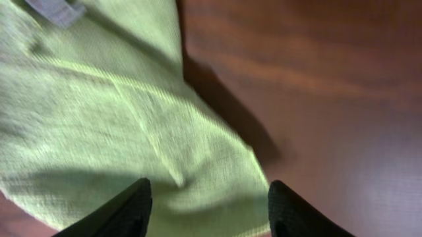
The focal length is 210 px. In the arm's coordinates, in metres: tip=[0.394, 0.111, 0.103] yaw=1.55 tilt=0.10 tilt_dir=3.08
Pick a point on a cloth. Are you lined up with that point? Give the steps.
Cloth: at (99, 118)
Going straight down, the gripper lands at: (209, 118)
Offset right in the image ≈ -0.106 m
Offset up in the image ≈ -0.004 m
Image right, in the arm's axes = (cos(yaw), sin(yaw)) = (cos(1.55), sin(1.55)) = (0.021, 1.000)
Image up, in the arm's axes = (-sin(yaw), cos(yaw)) = (-1.000, 0.021)
Move = offset right × image right + offset up × image up = -0.106 × (0.021, 1.000) + (-0.004) × (-1.000, 0.021) = (0.002, -0.106) m
Target = tip + move = (0.394, 0.111) + (0.002, -0.106) = (0.396, 0.005) m
Length of the move = √(0.002² + (-0.106)²) = 0.106 m
Lined up (within 0.02 m)? 0.106 ≥ 0.02, so no
